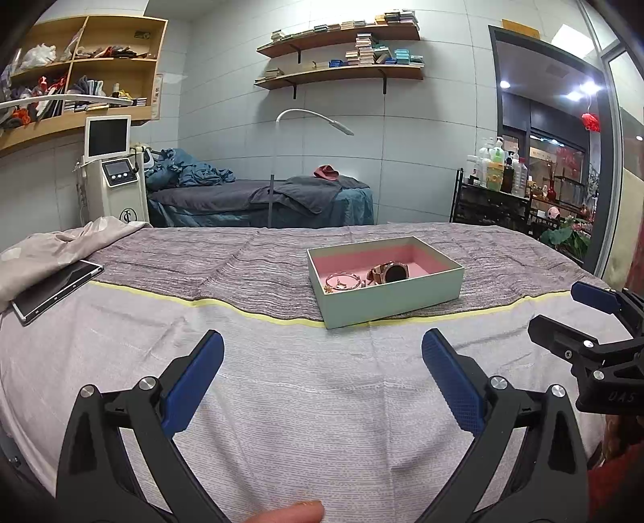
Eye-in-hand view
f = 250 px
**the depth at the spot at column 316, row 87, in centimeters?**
146 centimeters.

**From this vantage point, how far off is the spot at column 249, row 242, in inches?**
21 inches.

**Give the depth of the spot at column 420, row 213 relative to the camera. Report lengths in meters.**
1.48 meters.

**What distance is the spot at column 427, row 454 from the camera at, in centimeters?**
12 centimeters.

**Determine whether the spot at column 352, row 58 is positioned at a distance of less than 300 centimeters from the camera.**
Yes.

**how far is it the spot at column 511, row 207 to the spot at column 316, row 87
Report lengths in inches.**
58 inches.

